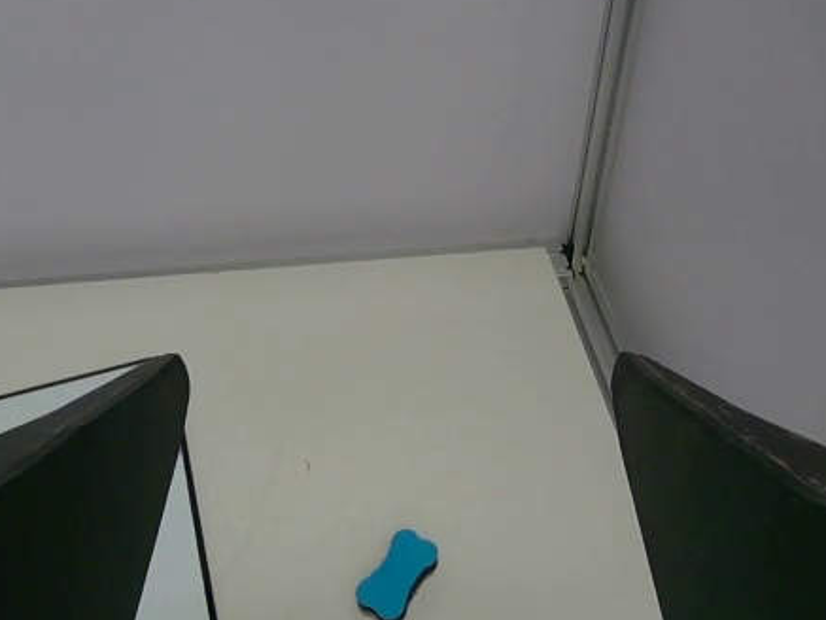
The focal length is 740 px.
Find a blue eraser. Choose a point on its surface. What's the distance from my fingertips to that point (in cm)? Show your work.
Where the fingertips would meet: at (396, 371), depth: about 14.9 cm
Blue eraser: at (386, 594), depth: about 56.5 cm
Forward = object depth - fingertip depth = 56.5 - 14.9 = 41.6 cm
Right of the fingertips: about -1.1 cm
Down from the fingertips: about 22.1 cm
Distance = sqrt(forward^2 + right^2 + down^2) = sqrt(41.6^2 + (-1.1)^2 + 22.1^2) = 47.1 cm
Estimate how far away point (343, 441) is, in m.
0.69
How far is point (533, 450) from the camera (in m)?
0.68
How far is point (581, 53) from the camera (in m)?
0.78
